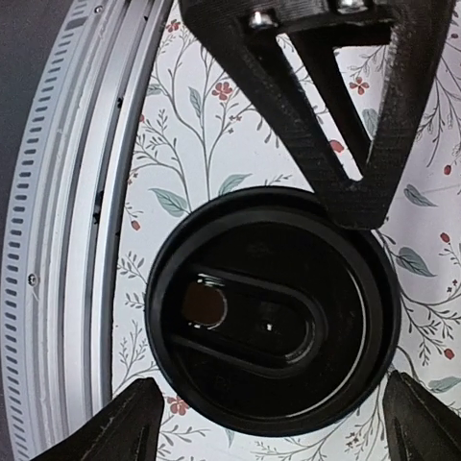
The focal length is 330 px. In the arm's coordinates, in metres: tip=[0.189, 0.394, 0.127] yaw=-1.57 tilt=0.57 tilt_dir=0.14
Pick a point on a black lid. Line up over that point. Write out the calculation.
Black lid: pixel (272, 303)
Where the gripper would land: (274, 380)
Offset right in the picture ≈ -0.001 m
Offset up in the picture ≈ 0.029 m
Picture right, in the arm's axes = (cos(yaw), sin(yaw)) = (cos(-1.57), sin(-1.57)) = (0.001, -1.000)
Picture up, in the arm's axes = (-sin(yaw), cos(yaw)) = (1.000, 0.001)
Move = offset right × picture right + offset up × picture up = -0.001 × (0.001, -1.000) + 0.029 × (1.000, 0.001) = (0.029, 0.001) m
New position = tip + move = (0.189, 0.394) + (0.029, 0.001) = (0.218, 0.395) m
Distance to move = √(0.029² + 0.001²) = 0.029 m
Lined up before moving (within 0.02 m)? 0.029 ≥ 0.02, so no
